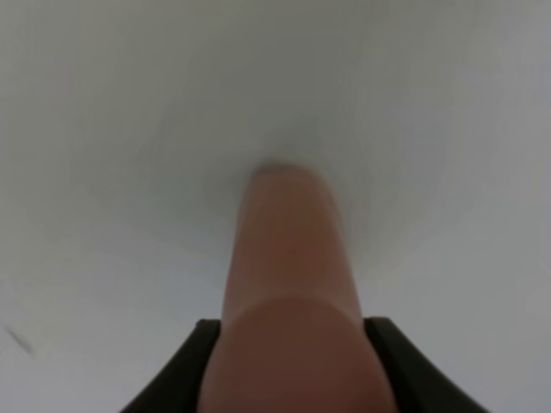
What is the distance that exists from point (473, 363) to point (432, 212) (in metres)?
0.06

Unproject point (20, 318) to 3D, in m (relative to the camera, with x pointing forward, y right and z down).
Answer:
(0.184, -0.088, 0.040)

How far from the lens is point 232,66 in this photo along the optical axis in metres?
0.15

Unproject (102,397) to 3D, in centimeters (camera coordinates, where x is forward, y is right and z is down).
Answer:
(19.5, -6.3, 7.2)

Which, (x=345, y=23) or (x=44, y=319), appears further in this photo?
(x=44, y=319)

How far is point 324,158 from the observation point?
164mm

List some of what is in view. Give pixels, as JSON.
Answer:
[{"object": "bottle", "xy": [288, 259]}]

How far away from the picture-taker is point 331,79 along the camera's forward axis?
155mm

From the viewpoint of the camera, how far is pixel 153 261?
177 mm

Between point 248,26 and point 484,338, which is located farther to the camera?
point 484,338

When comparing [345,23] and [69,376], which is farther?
[69,376]

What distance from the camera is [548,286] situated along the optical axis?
176 mm

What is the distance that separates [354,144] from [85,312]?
0.356ft

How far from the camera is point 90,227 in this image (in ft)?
0.56

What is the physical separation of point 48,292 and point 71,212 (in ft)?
0.10

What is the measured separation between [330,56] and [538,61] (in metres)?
0.06

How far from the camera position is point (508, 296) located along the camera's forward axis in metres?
0.18

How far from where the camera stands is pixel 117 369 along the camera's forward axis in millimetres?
191
